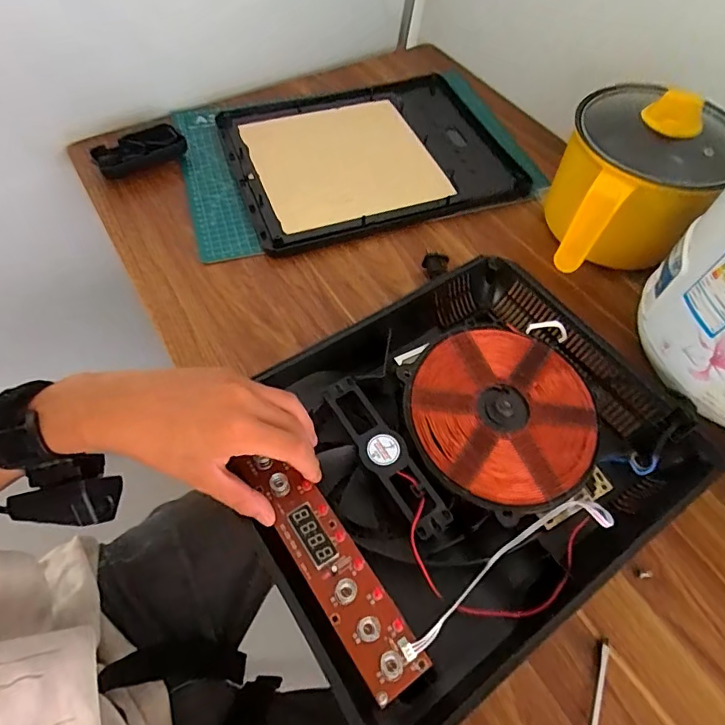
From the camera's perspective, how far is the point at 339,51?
35.71 inches

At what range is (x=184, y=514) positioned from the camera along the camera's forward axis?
556mm

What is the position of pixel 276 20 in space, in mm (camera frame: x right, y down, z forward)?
(-137, -541, 770)

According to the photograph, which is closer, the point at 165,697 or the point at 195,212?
the point at 165,697

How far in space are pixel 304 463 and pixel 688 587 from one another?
0.310m

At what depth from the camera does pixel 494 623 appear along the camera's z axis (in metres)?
0.347

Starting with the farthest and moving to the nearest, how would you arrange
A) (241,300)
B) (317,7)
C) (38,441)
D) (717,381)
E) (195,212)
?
(317,7), (195,212), (241,300), (717,381), (38,441)

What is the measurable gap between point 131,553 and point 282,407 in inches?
11.82

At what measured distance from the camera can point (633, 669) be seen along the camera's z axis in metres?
0.340

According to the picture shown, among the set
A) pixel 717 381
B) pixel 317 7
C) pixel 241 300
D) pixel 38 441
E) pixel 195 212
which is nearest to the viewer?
pixel 38 441

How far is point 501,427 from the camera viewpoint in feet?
1.266

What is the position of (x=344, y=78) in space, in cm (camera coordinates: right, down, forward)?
(-2.8, -44.5, 76.3)

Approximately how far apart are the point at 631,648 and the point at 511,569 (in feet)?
0.316

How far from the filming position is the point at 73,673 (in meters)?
0.286

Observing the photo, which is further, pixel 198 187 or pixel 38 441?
pixel 198 187

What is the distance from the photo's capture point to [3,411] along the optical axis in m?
0.294

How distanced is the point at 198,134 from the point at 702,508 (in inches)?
27.86

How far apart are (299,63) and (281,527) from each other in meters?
0.877

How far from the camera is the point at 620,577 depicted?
0.371 m

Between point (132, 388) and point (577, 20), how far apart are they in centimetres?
125.5

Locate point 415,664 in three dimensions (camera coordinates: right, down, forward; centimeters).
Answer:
(3.2, 18.5, 29.8)

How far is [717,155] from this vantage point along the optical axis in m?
0.495

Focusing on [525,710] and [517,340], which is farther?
[517,340]
